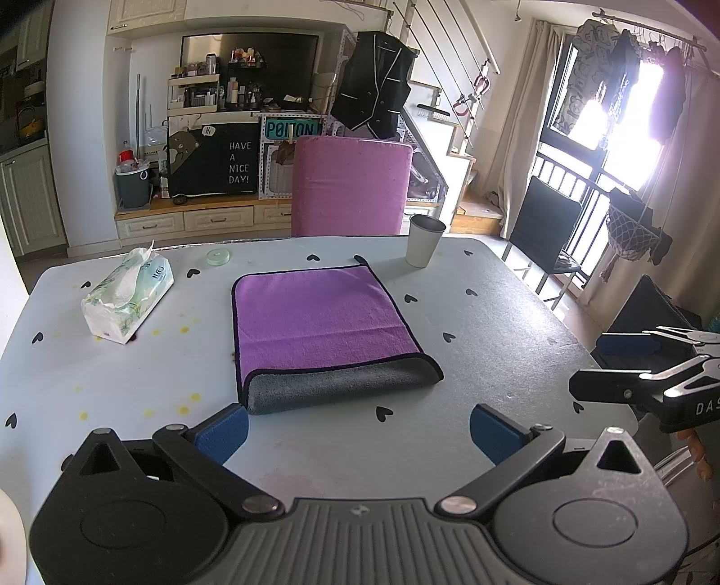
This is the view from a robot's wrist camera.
> I'm trying to tell which is farther from the camera, the small round lid at (218, 257) or the purple towel at (323, 319).
The small round lid, I'd say.
> Find the distance between the tissue pack at (116, 307) and the camera.
I'd say 0.416 m.
> Grasp planning: width of the paper cup at (426, 230)?
0.066 m wide.
> How far is the paper cup at (426, 230) from me, looking through this camera?
0.684 m, roughly.
